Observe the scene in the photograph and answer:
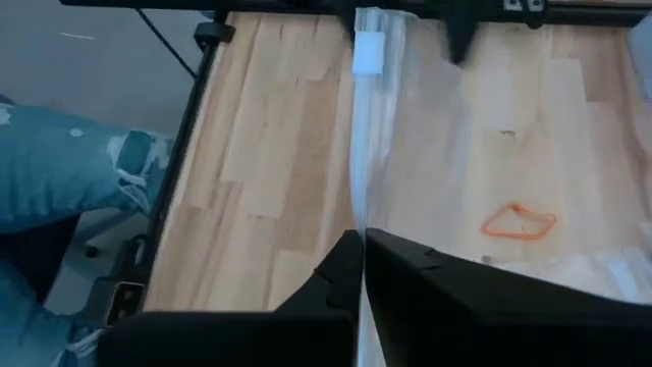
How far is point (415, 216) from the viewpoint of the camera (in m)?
0.374

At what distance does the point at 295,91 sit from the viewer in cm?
44.2

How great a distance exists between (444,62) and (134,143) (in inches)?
21.29

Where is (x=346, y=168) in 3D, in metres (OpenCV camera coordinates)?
(0.023, -0.021, 0.400)

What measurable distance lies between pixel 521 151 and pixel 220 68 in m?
0.408

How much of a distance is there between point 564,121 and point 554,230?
0.141 meters

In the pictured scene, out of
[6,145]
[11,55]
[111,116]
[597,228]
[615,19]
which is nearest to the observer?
[597,228]

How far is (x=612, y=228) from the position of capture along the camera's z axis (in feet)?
1.164

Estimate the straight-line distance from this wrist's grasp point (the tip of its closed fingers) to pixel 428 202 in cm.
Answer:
28.9

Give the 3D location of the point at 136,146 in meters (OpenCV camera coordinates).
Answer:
(-0.350, -0.072, 0.598)

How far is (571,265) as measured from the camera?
345 millimetres

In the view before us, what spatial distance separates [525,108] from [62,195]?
758 millimetres

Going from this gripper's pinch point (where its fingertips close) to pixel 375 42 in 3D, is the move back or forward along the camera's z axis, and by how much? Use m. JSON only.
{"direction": "forward", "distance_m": 0.025}

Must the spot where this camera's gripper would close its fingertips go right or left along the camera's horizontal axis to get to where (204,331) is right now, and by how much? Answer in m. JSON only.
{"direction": "left", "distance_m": 0.024}

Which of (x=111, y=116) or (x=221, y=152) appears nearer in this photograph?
(x=221, y=152)

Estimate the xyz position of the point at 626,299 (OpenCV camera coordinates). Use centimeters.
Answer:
(30.0, 11.4, 33.0)

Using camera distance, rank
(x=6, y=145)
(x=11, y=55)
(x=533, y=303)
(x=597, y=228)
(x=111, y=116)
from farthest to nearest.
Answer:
(x=11, y=55) → (x=111, y=116) → (x=6, y=145) → (x=597, y=228) → (x=533, y=303)

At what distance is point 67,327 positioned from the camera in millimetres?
598

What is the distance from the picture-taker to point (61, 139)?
58.3cm

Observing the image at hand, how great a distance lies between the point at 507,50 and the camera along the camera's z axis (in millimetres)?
441

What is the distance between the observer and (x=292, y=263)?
0.366 metres

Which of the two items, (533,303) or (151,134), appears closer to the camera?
(533,303)

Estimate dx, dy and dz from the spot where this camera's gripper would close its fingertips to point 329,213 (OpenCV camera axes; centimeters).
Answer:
(-0.9, 1.3, 27.3)

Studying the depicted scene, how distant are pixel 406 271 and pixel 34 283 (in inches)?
33.95

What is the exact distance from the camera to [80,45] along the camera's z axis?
1446 mm

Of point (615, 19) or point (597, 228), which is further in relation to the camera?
point (615, 19)

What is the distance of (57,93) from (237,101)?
139.8 cm
